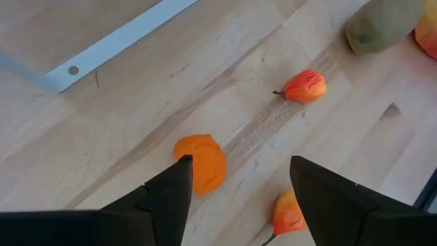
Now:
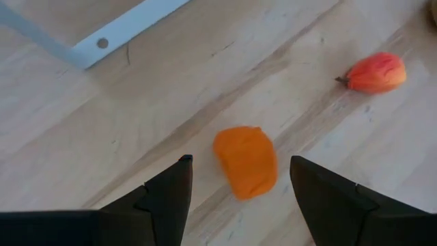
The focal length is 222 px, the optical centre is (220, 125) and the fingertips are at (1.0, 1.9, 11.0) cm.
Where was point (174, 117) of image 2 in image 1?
[140, 129]
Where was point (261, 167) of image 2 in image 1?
[211, 165]
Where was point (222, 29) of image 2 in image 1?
[180, 53]
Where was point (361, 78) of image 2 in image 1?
[293, 91]
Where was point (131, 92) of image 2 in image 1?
[101, 110]
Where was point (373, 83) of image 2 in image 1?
[302, 94]
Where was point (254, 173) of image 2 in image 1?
[206, 170]
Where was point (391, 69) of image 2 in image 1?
[314, 83]
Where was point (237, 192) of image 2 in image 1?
[195, 189]
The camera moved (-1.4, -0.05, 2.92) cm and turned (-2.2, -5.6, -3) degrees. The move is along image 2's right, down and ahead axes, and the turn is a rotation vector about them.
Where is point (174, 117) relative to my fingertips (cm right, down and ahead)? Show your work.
Match in image 1: (140, 129)
Lens distortion: small
With the camera's turn undone = (140, 129) rotated by (2.2, 5.6, 3) degrees = (164, 117)
Parallax in x = 164 - 174 = -10 px
Pixels from centre = 164 - 220 = -56 px
Depth = (focal length * move right - pixels from centre * move ahead) / parallax = (222 * (-1.4) - (-56) * 2.92) / (-10) = (-310.8 - (-163.52)) / (-10) = -147.28 / (-10) = 14.7 cm
Right of the camera = (x - centre x) * depth / focal length = (174 - 220) * 14.7 / 222 = -3.0 cm
Down from the camera = (y - centre y) * depth / focal length = (117 - 125) * 14.7 / 222 = -0.5 cm
From the fingertips = (right, down, depth) - fingertips = (-3.0, -0.5, 14.7) - (1.0, 1.9, 11.0) = (-4.0, -2.4, 3.7) cm
Would the fingertips close on that exact spot? no
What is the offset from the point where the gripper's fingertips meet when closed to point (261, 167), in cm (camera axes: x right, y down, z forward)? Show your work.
Match in image 1: (211, 165)
Lens distortion: small
With the camera's turn undone = (211, 165) rotated by (2.2, 5.6, 3) degrees = (231, 156)
Parallax in x = 231 - 261 = -30 px
Pixels from centre = 231 - 220 = 11 px
Depth = (focal length * move right - pixels from centre * move ahead) / parallax = (222 * (-1.4) - 11 * 2.92) / (-30) = (-310.8 - 32.12) / (-30) = -342.92 / (-30) = 11.4 cm
Right of the camera = (x - centre x) * depth / focal length = (261 - 220) * 11.4 / 222 = 2.1 cm
Down from the camera = (y - centre y) * depth / focal length = (167 - 125) * 11.4 / 222 = 2.2 cm
From the fingertips = (right, down, depth) - fingertips = (2.1, 2.2, 11.4) - (1.0, 1.9, 11.0) = (1.1, 0.3, 0.4) cm
Would the fingertips close on that exact spot? yes
